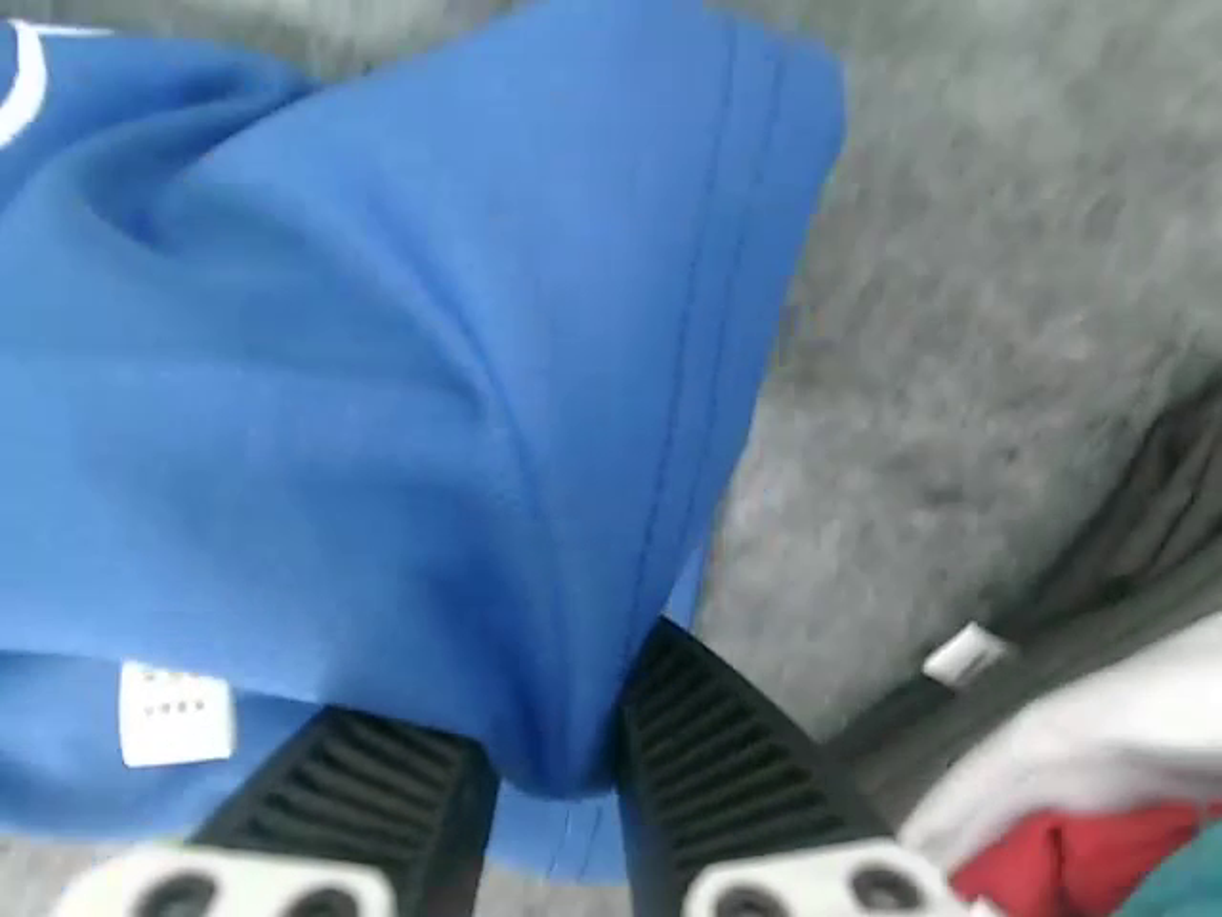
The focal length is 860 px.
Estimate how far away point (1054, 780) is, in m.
0.154
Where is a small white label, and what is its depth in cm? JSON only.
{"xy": [974, 650], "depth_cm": 17.4}
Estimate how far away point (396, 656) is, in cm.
10.3
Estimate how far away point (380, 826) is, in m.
0.083
